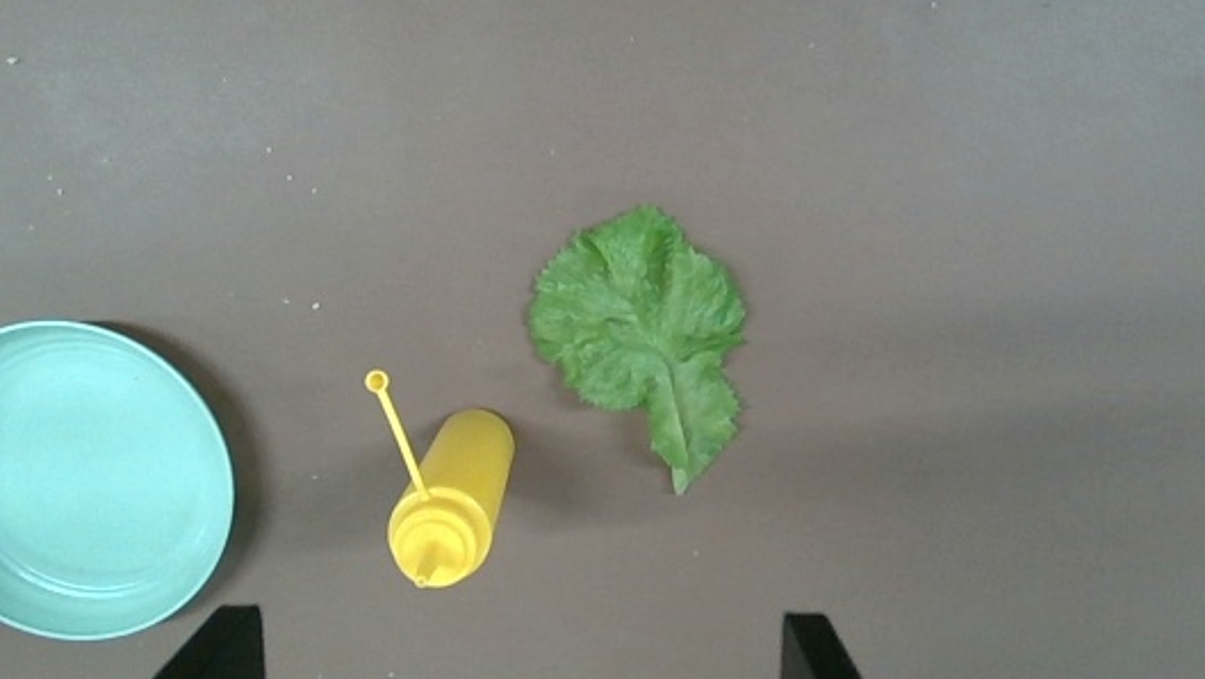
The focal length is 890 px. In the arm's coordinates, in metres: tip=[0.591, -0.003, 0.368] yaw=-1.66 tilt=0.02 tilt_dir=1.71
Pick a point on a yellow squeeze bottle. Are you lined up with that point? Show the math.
Yellow squeeze bottle: pixel (449, 495)
Going straight down, the gripper lands at: (574, 339)
Offset right in the image ≈ -0.056 m
Offset up in the image ≈ -0.052 m
Image right, in the arm's axes = (cos(yaw), sin(yaw)) = (cos(-1.66), sin(-1.66)) = (-0.089, -0.996)
Image up, in the arm's axes = (-sin(yaw), cos(yaw)) = (0.996, -0.089)
Move = offset right × image right + offset up × image up = -0.056 × (-0.089, -0.996) + (-0.052) × (0.996, -0.089) = (-0.047, 0.060) m
Target = tip + move = (0.591, -0.003) + (-0.047, 0.060) = (0.544, 0.057) m
Distance to move = √((-0.047)² + 0.060²) = 0.076 m
Lined up (within 0.02 m)? 0.076 ≥ 0.02, so no
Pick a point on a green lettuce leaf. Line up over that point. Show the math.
Green lettuce leaf: pixel (641, 326)
Going straight down, the gripper lands at: (574, 339)
Offset right in the image ≈ 0.039 m
Offset up in the image ≈ 0.008 m
Image right, in the arm's axes = (cos(yaw), sin(yaw)) = (cos(-1.66), sin(-1.66)) = (-0.089, -0.996)
Image up, in the arm's axes = (-sin(yaw), cos(yaw)) = (0.996, -0.089)
Move = offset right × image right + offset up × image up = 0.039 × (-0.089, -0.996) + 0.008 × (0.996, -0.089) = (0.004, -0.040) m
Target = tip + move = (0.591, -0.003) + (0.004, -0.040) = (0.595, -0.043) m
Distance to move = √(0.004² + (-0.040)²) = 0.040 m
Already lined up (within 0.02 m)? 0.040 ≥ 0.02, so no
